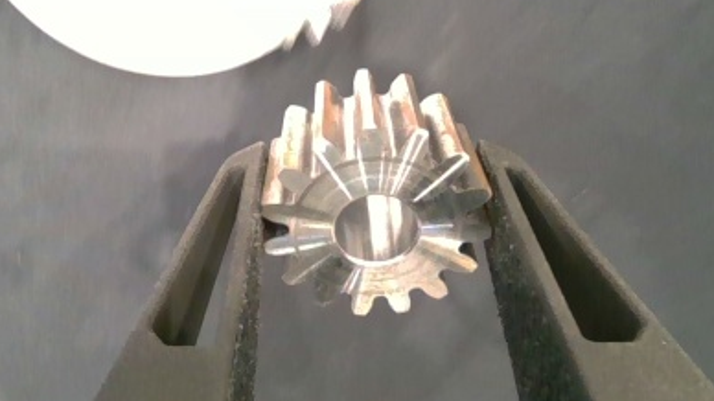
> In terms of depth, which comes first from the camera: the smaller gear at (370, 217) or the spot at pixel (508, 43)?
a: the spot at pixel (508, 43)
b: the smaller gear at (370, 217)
b: the smaller gear at (370, 217)
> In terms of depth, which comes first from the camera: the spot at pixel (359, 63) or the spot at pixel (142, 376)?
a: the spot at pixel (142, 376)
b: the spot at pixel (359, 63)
a: the spot at pixel (142, 376)
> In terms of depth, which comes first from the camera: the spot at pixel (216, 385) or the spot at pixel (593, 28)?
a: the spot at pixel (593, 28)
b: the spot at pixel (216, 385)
b: the spot at pixel (216, 385)
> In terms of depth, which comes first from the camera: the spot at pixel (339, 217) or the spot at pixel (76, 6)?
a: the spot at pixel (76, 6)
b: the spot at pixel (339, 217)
b: the spot at pixel (339, 217)
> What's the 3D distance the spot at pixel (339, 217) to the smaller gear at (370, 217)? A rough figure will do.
6 millimetres
